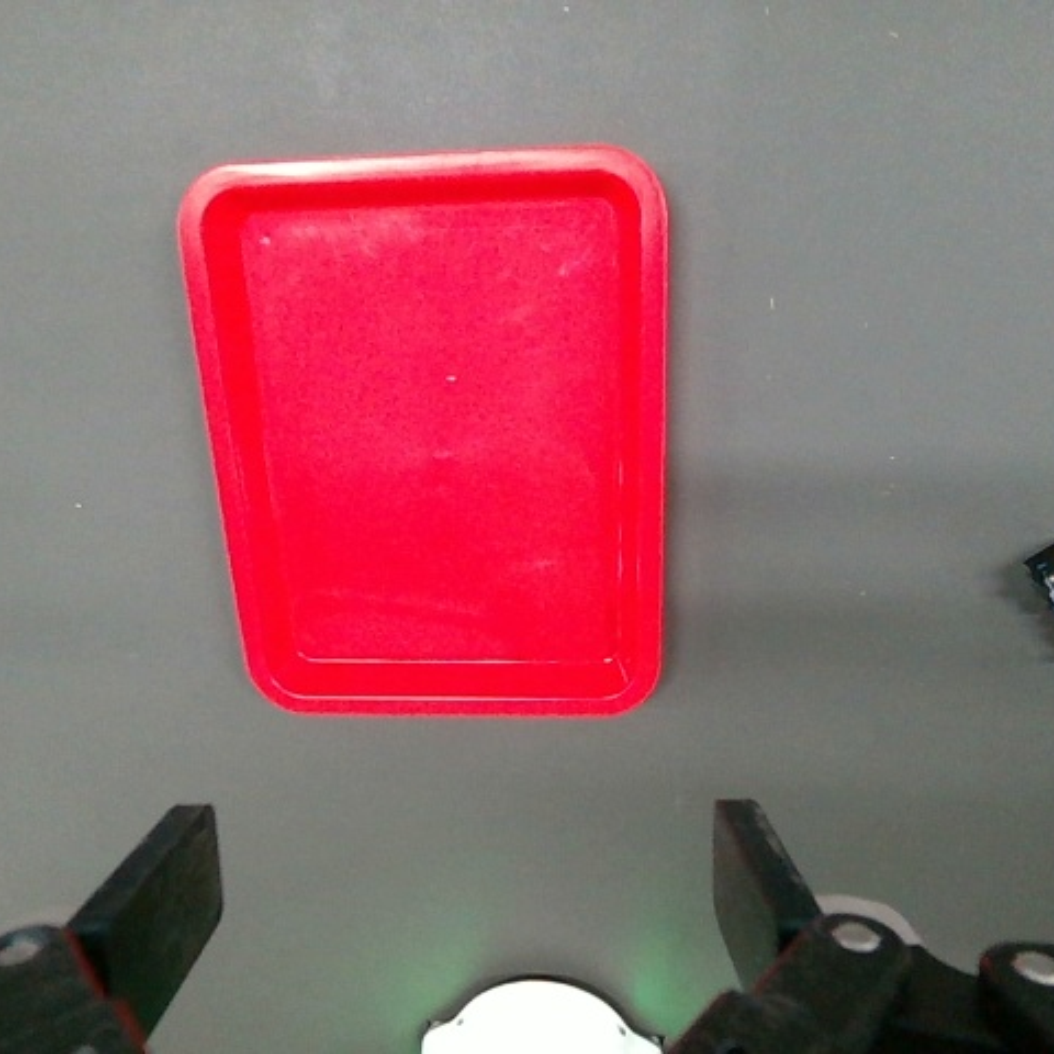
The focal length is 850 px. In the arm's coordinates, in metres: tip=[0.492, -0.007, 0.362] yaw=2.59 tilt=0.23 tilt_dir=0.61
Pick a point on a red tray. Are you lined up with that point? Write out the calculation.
Red tray: pixel (431, 334)
Spot straight below the gripper: (559, 459)
Gap right in the picture: about -0.074 m
Gap up in the picture: about 0.076 m
Picture right, in the arm's axes = (cos(yaw), sin(yaw)) = (cos(2.59), sin(2.59)) = (-0.852, 0.524)
Picture up, in the arm's axes = (-sin(yaw), cos(yaw)) = (-0.524, -0.852)
Move = gap right * picture right + gap up * picture up = -0.074 * (-0.852, 0.524) + 0.076 * (-0.524, -0.852) = (0.023, -0.104) m
Goal = tip + move = (0.492, -0.007) + (0.023, -0.104) = (0.515, -0.111) m
Length of the move = sqrt(0.023^2 + (-0.104)^2) = 0.107 m
Lined up (within 0.02 m)? 0.107 >= 0.02, so no
